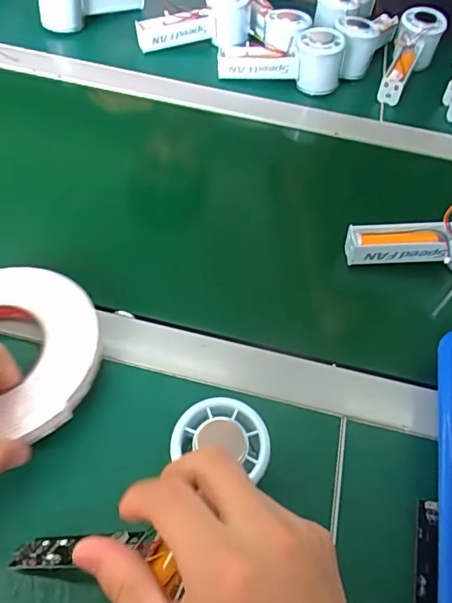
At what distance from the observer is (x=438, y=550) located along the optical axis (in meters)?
0.316

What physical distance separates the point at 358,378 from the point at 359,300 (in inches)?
5.43

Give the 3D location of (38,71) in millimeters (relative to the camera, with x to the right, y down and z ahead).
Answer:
(-228, -280, 620)

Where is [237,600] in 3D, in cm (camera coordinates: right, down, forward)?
(0.4, 11.0, 18.9)

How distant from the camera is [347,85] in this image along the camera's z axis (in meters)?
0.674

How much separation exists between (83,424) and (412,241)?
1.054 feet

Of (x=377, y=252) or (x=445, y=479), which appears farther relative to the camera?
(x=377, y=252)

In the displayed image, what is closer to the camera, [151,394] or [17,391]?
[17,391]

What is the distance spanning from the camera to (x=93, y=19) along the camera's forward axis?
27.41 inches

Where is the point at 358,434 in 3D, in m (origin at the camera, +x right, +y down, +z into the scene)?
(0.100, 0.100, 0.383)

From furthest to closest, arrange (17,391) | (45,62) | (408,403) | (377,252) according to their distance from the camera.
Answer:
(45,62)
(377,252)
(408,403)
(17,391)

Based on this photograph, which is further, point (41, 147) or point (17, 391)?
point (41, 147)

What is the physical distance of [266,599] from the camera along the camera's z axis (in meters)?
0.191

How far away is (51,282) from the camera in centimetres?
41.7

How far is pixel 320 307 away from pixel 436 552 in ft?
0.874

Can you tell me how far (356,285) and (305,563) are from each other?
340 millimetres

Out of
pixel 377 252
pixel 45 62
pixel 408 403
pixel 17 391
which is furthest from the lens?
pixel 45 62

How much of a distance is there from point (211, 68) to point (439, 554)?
647 mm

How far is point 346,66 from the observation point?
65.1 cm

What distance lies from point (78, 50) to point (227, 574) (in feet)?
2.231

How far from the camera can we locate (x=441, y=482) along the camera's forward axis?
0.342 metres

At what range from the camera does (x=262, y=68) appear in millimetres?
629

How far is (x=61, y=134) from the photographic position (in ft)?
3.627
